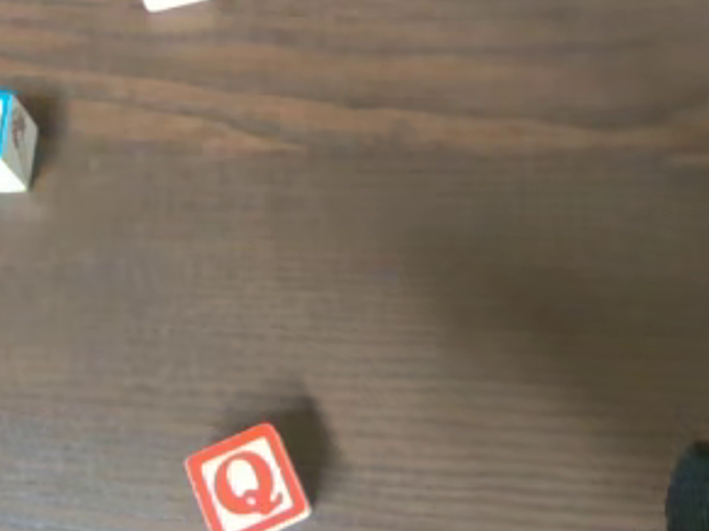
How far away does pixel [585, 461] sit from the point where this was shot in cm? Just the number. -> 27.7
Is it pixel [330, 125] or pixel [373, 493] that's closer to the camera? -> pixel [373, 493]
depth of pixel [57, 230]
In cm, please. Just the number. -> 30.2
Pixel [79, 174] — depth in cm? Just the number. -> 31.0
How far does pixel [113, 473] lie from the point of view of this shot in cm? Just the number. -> 27.3
